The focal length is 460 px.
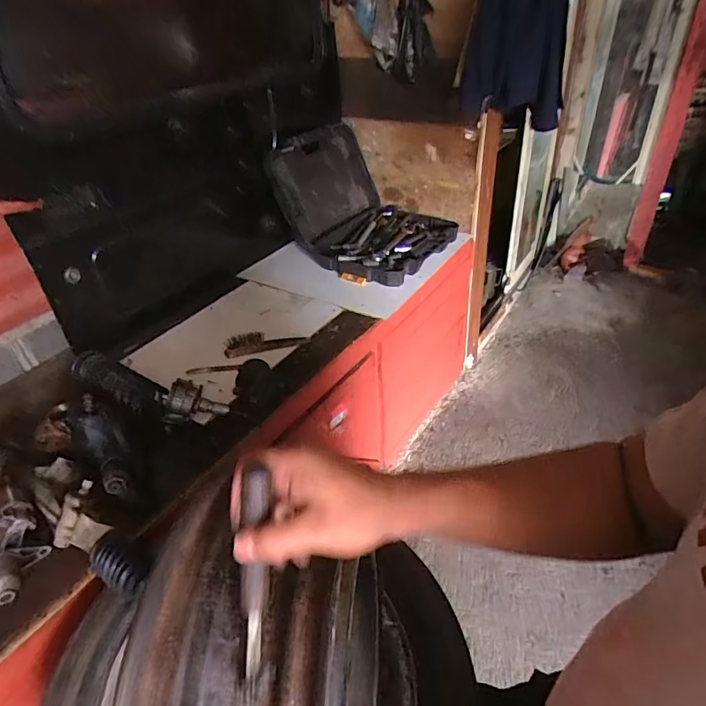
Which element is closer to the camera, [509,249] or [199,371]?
[199,371]

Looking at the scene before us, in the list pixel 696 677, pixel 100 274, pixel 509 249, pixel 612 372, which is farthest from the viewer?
pixel 509 249

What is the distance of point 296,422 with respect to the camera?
1.091 metres

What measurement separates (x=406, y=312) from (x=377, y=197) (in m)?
0.522

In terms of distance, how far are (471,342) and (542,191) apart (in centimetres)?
111.4

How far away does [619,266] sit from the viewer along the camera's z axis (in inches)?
95.38

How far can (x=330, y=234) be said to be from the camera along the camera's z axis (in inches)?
58.96

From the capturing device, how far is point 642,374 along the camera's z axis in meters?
1.973

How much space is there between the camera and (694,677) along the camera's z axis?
214 millimetres

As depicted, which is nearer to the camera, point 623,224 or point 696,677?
point 696,677

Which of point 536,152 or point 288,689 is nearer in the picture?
point 288,689

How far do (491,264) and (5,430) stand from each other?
198.8 centimetres

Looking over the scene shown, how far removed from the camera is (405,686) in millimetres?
624

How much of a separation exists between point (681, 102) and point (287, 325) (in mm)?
2147

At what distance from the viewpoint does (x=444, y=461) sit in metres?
1.709

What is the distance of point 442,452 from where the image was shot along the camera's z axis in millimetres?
1717

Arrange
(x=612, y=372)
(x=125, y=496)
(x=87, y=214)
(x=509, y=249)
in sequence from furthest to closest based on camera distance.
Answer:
(x=509, y=249) > (x=612, y=372) > (x=87, y=214) > (x=125, y=496)

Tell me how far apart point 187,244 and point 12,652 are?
102.6 centimetres

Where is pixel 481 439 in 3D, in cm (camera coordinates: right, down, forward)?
(48.3, 32.4, 174.4)

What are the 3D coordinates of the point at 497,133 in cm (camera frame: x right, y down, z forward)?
(58.9, -89.4, 188.1)

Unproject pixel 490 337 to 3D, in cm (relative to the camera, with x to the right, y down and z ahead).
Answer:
(65.5, -7.5, 219.9)

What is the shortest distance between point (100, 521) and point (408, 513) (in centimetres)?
61.6

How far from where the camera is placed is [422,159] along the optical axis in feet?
5.164
